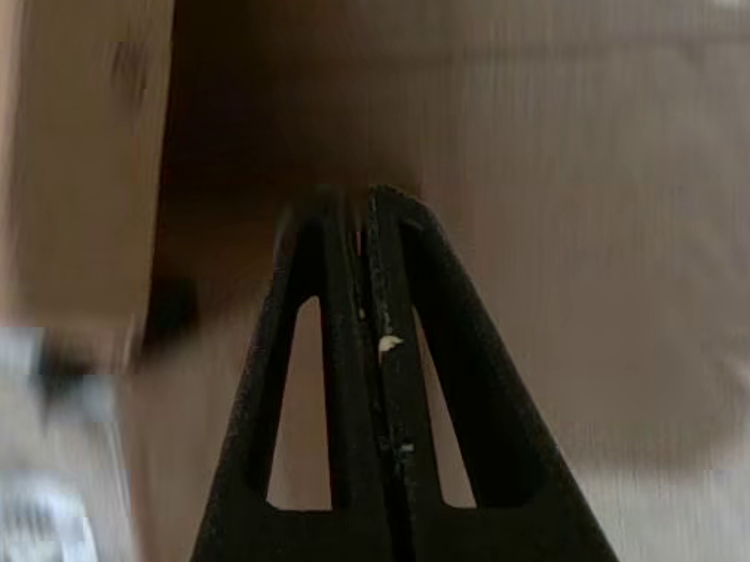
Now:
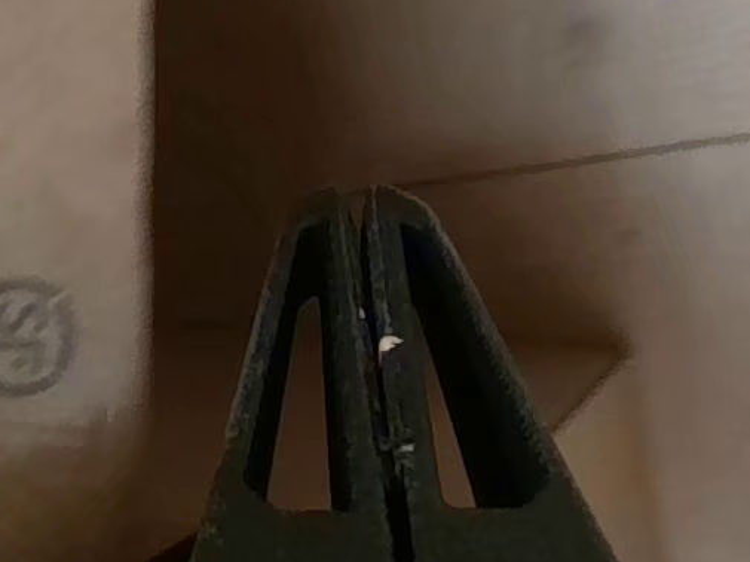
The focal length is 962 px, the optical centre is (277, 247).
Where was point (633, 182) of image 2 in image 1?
[446, 81]
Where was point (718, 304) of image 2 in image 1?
[494, 169]
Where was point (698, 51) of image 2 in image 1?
out of view
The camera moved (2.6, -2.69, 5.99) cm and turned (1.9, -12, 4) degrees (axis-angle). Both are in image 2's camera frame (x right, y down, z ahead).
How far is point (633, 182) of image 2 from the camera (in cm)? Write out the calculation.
Same point in image 1: (446, 81)
Lens distortion: small
With the camera's turn undone = (446, 81) rotated by (-1.9, 12, -4) degrees = (651, 85)
Parallax in y = 85 - 182 = -97 px
Pixels from centre = 85 - 247 = -162 px
Depth = (focal length × move down - pixels from centre × move ahead) / parallax = (962 × (-2.69) - (-162) × 5.99) / (-97) = (-2587.78 - (-970.38)) / (-97) = -1617.4 / (-97) = 16.7 cm
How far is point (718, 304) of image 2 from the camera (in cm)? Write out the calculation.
Same point in image 1: (494, 169)
Lens distortion: small
With the camera's turn undone = (494, 169) rotated by (-1.9, 12, -4) degrees = (713, 173)
Parallax in y = 173 - 304 = -131 px
Pixels from centre = 173 - 247 = -74 px
Depth = (focal length × move down - pixels from centre × move ahead) / parallax = (962 × (-2.69) - (-74) × 5.99) / (-131) = (-2587.78 - (-443.26)) / (-131) = -2144.52 / (-131) = 16.4 cm
